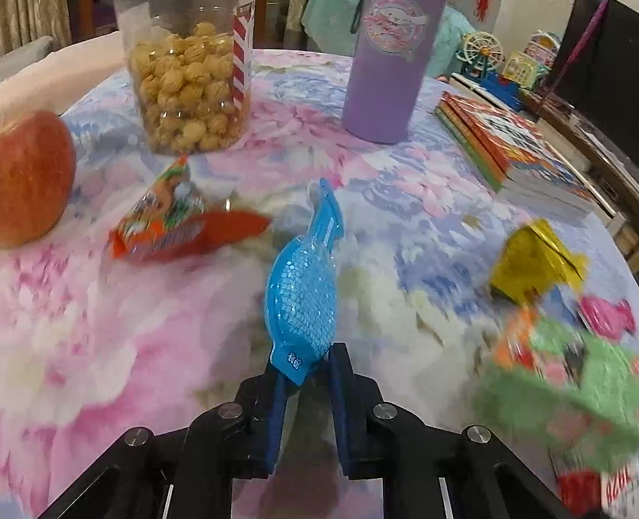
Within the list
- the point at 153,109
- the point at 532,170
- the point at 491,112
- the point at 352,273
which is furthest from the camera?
the point at 491,112

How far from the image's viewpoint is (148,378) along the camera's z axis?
4.10 inches

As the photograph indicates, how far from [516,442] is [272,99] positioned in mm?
333

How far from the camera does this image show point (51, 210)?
0.135 m

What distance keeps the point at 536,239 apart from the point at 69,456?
9.71 inches

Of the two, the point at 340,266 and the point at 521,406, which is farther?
the point at 340,266

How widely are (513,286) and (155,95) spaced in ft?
0.836

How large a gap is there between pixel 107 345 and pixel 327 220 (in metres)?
0.119

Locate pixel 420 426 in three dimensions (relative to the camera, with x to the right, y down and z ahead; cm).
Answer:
(2.7, 4.3, 7.0)

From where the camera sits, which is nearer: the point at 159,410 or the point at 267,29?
the point at 159,410

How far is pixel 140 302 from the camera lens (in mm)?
125

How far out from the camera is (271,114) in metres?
0.260

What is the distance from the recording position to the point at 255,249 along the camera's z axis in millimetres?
157

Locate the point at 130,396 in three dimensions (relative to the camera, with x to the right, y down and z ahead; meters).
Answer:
(-0.074, 0.054, 0.097)

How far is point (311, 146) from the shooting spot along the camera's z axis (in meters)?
0.230

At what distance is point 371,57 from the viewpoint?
20.2 cm

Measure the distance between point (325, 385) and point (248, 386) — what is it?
0.036m

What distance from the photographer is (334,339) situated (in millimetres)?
129

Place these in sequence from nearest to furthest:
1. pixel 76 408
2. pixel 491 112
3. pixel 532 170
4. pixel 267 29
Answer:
pixel 76 408 < pixel 532 170 < pixel 491 112 < pixel 267 29

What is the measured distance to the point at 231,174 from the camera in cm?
19.7

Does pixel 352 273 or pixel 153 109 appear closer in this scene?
pixel 352 273

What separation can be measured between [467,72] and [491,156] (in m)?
1.663

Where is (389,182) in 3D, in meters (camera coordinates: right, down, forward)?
(0.050, -0.055, 0.214)
